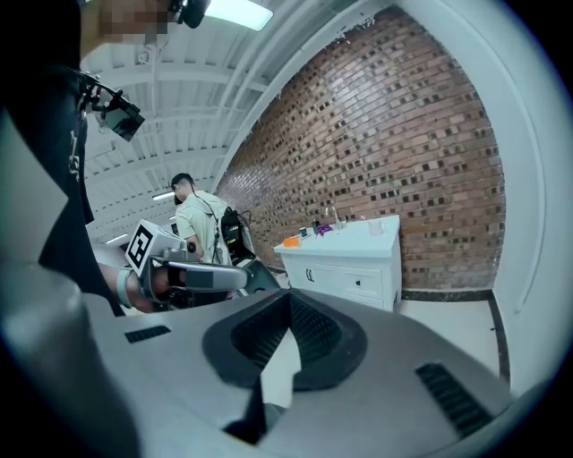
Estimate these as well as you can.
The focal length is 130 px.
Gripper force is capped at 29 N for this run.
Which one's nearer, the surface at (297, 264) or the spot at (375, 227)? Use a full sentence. In the comparison between the surface at (297, 264) and the spot at (375, 227), the closer to the camera is the spot at (375, 227).
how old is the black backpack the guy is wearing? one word Unknown
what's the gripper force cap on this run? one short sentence The gripper force cap is 29 N.
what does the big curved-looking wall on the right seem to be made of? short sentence It looks like it's made of brick.
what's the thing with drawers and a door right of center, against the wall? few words a white vanity cabinet
